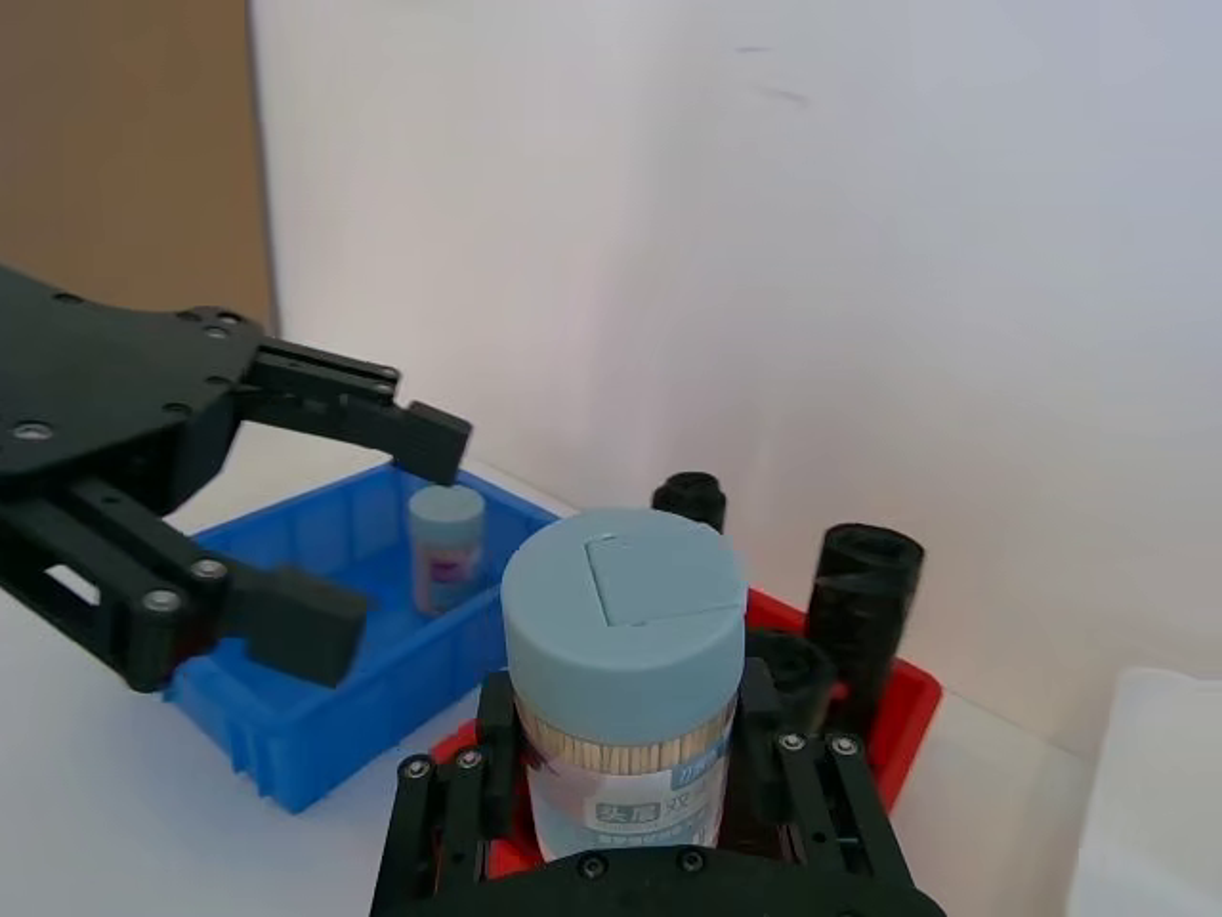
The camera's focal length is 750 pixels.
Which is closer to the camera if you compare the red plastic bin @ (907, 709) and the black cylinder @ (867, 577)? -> the black cylinder
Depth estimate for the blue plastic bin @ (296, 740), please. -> around 34.9 centimetres
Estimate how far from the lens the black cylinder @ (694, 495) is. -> around 38.3 centimetres
